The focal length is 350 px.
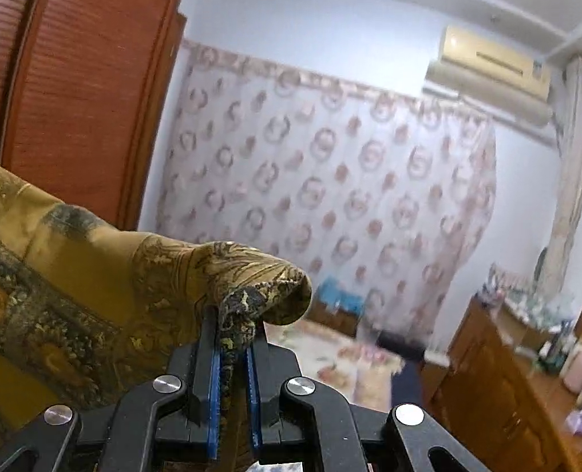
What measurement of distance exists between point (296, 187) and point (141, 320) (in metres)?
2.20

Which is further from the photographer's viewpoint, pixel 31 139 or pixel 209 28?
pixel 209 28

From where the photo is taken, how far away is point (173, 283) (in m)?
0.12

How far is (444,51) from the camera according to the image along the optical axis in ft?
5.88

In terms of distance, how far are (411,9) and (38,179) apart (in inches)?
93.53

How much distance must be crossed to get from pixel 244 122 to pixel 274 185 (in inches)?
18.82

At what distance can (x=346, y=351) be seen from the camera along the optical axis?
1.55 metres

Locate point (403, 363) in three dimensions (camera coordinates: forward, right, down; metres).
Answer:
(1.573, 0.558, 0.606)

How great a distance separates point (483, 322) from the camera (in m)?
1.85

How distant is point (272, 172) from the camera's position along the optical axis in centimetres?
230.5

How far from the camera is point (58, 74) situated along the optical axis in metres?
0.90

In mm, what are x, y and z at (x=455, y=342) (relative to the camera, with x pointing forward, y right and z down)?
(2179, 1155, 725)

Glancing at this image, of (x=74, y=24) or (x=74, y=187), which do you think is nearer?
(x=74, y=24)

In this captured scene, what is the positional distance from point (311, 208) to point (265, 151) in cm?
48.2

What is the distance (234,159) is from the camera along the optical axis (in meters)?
2.34

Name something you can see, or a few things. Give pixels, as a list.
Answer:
- cluttered wooden dresser [553,392]

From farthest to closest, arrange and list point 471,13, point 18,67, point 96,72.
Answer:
point 471,13
point 96,72
point 18,67

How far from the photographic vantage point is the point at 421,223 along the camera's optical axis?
2.14 metres
